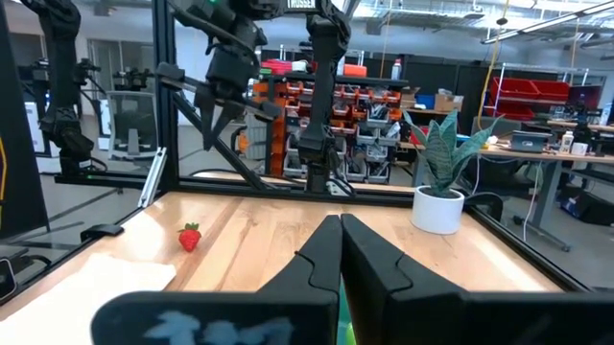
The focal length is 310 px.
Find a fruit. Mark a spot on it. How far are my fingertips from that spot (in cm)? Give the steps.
Where the fingertips would meet: pixel (339, 226), depth ≈ 10.9 cm
Fruit: pixel (190, 236), depth ≈ 49.4 cm
Forward = object depth − fingertip depth = 49.4 − 10.9 = 38.5 cm
Right of the fingertips ≈ -20.0 cm
Down from the fingertips ≈ 8.1 cm
Distance = √(forward² + right² + down²) = √(38.5² + (-20.0)² + 8.1²) = 44.1 cm
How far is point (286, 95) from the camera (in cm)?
249.2
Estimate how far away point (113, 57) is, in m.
4.275
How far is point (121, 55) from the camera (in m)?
4.279
